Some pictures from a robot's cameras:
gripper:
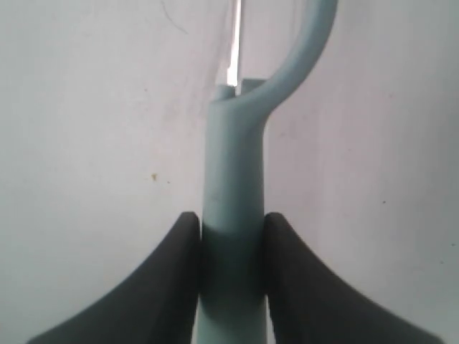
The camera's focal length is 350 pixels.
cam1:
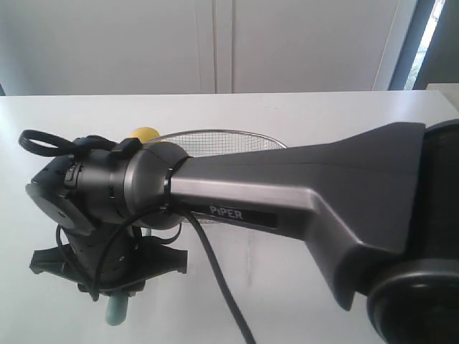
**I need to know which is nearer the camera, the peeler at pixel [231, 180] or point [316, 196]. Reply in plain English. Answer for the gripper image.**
The peeler at pixel [231, 180] is in front.

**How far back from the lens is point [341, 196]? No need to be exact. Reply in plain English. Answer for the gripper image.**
That's 15 cm.

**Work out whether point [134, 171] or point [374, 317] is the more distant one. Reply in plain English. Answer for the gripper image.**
Point [134, 171].

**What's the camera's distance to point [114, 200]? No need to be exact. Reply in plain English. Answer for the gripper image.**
It's 16 cm away.

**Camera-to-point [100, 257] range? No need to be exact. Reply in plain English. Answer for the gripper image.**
The camera is 17 cm from point [100, 257].

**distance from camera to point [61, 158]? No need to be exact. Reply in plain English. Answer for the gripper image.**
Depth: 16 cm.

